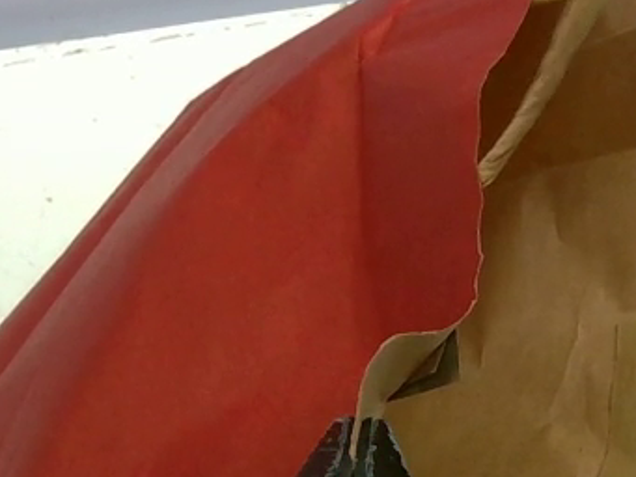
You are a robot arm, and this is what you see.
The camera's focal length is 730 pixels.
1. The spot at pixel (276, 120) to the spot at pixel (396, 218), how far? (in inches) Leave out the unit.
1.8
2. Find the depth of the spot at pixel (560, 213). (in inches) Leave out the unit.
13.3
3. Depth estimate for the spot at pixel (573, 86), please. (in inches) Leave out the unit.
12.2
